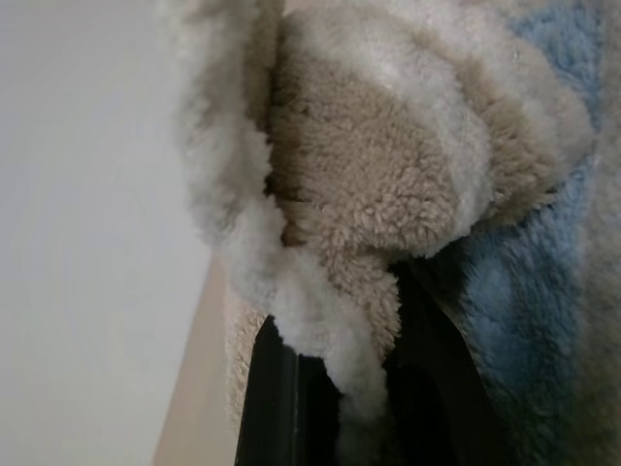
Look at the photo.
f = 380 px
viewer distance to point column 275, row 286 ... 5.8 centimetres
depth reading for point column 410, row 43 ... 6.3 centimetres
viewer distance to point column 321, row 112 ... 6.3 centimetres
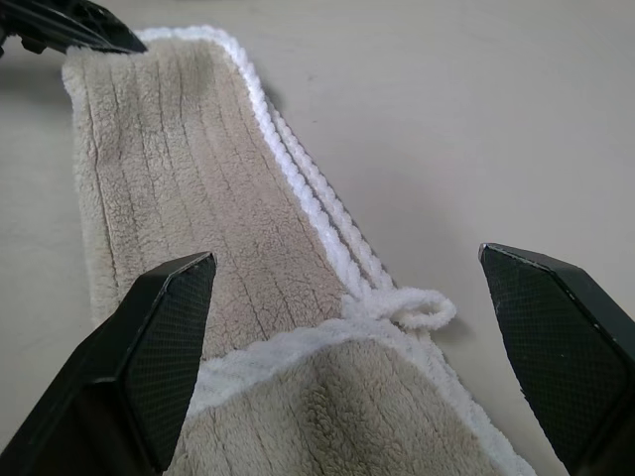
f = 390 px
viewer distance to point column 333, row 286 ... 16.3 centimetres
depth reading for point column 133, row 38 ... 21.7 centimetres
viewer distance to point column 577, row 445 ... 6.5 centimetres
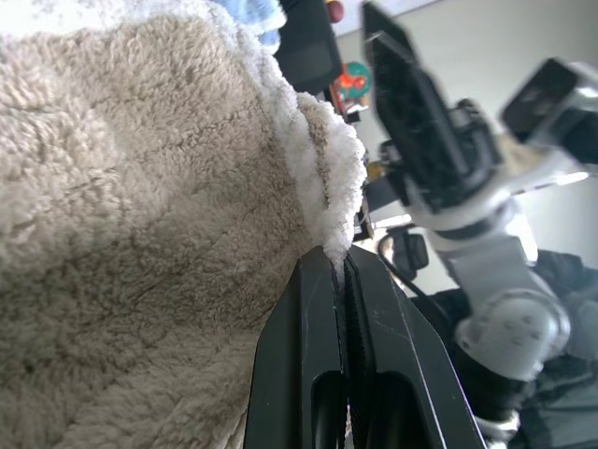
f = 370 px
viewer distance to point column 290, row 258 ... 10.6 centimetres
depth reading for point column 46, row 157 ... 7.0 centimetres
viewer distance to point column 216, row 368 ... 8.2 centimetres
